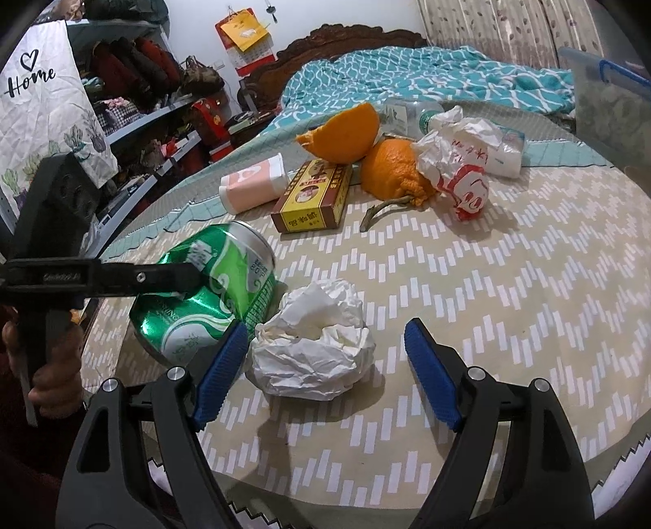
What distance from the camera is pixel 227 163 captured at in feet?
2.001

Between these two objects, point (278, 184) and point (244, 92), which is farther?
point (244, 92)

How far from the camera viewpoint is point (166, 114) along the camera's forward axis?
140.3 cm

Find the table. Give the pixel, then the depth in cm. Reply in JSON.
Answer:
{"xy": [509, 285], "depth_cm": 12.5}

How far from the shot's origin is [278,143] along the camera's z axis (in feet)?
1.826

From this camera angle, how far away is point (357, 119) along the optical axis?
0.209 m

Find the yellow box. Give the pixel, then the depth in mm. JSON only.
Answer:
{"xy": [313, 197], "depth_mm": 218}

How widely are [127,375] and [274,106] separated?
7.386 ft

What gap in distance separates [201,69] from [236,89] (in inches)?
16.61

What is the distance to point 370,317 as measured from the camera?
0.147 metres

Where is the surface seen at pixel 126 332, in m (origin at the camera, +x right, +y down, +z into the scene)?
(-0.230, 0.082, 0.215)

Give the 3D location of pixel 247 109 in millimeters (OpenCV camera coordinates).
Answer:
(-716, -1422, 1960)

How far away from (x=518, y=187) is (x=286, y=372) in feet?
0.819

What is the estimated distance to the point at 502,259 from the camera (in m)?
0.139

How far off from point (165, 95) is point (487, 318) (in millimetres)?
2239

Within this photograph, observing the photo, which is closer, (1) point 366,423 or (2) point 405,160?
(1) point 366,423

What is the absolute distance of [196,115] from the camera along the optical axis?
1.637 metres

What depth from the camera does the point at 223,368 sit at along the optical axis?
3.29 inches

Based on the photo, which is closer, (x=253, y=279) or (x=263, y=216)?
(x=253, y=279)

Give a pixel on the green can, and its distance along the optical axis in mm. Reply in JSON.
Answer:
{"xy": [208, 293], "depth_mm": 146}
